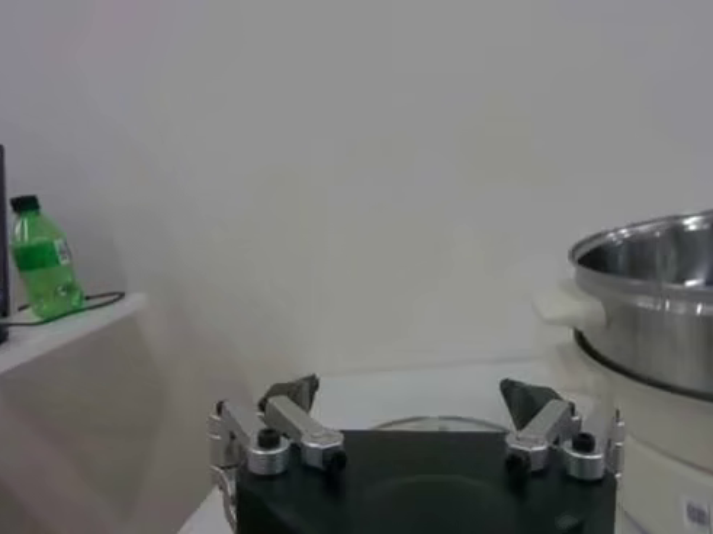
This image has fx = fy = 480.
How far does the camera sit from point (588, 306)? About 35.2 centimeters.
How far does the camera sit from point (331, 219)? About 76.4 centimeters.
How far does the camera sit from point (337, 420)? About 66.8 centimeters.
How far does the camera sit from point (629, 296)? About 31.7 centimeters.
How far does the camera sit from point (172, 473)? About 100.4 centimeters.
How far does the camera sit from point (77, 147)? About 84.8 centimeters.
